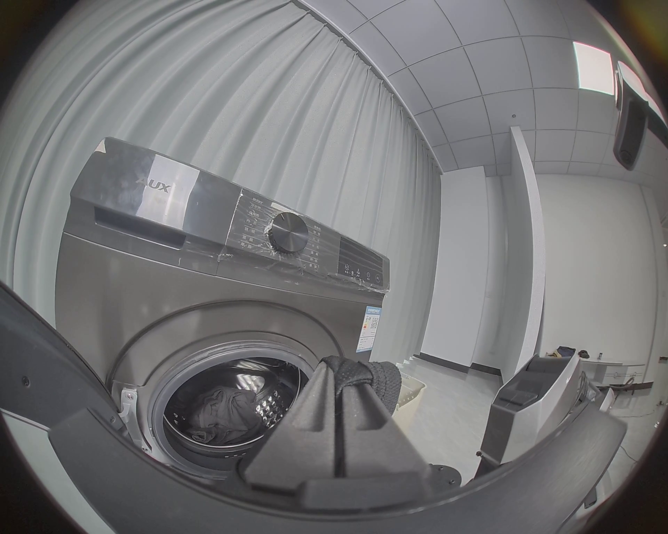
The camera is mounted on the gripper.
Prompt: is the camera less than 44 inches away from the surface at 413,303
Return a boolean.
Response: False

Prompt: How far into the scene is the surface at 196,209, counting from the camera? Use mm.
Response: 180 millimetres.

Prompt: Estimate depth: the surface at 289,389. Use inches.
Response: 20.0 inches.

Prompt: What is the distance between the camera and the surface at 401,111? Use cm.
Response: 175.9 centimetres.

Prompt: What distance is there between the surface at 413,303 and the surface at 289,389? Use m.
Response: 1.679 metres.

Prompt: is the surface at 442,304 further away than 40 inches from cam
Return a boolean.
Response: True

